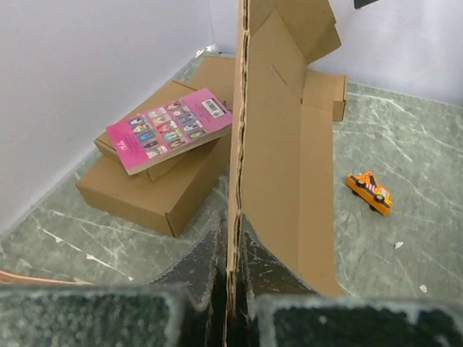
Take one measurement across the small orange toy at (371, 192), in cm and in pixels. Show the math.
True span ≈ 8.0 cm
Opposite edges: (357, 175), (389, 213)
Apparent span = √((389 − 357)² + (213 − 175)²) = 50 px
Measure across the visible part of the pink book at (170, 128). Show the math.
True span ≈ 19.7 cm
Opposite edges: (117, 152), (223, 105)
Apparent span = √((223 − 117)² + (152 − 105)²) = 116 px
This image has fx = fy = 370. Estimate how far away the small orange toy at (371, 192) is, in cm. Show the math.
Distance from the camera = focal length × true span ÷ apparent span = 370 × 8.0 ÷ 50 = 59.2 cm
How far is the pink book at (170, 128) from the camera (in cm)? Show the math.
Distance from the camera = focal length × true span ÷ apparent span = 370 × 19.7 ÷ 116 = 62.8 cm
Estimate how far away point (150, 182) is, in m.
0.602
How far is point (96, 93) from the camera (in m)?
0.744
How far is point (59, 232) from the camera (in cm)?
63.0
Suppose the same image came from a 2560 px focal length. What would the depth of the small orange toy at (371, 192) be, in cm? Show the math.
Distance from the camera = focal length × true span ÷ apparent span = 2560 × 8.0 ÷ 50 = 409.6 cm
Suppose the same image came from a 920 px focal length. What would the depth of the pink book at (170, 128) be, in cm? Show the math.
Distance from the camera = focal length × true span ÷ apparent span = 920 × 19.7 ÷ 116 = 156.2 cm
